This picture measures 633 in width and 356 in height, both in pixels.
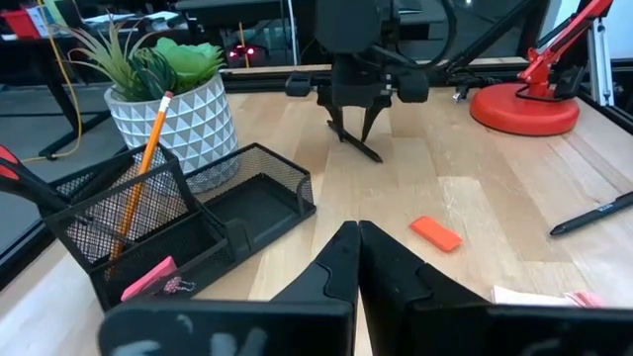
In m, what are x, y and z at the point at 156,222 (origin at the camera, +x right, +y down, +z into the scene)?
(-0.150, 0.037, 0.293)

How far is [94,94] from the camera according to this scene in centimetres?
323.8

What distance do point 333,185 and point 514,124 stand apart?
11.08 inches

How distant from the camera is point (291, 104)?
2.019ft

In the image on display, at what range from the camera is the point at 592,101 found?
0.53m

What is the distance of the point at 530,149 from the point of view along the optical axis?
427mm

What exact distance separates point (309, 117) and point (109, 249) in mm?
370

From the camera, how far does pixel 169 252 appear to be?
12.01 inches

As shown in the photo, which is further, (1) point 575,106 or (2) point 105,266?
(1) point 575,106

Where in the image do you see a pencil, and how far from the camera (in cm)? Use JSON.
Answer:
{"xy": [152, 141], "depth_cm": 29.9}

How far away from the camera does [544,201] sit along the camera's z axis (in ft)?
1.13

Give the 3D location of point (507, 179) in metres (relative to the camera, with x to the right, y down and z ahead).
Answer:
(0.225, -0.002, 0.380)

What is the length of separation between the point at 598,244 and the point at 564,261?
0.04 m

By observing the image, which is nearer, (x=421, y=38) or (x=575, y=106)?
(x=575, y=106)

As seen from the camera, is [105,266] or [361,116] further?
[361,116]

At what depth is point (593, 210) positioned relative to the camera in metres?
0.32

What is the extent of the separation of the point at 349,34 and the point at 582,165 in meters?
0.33

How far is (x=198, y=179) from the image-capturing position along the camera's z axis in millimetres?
365
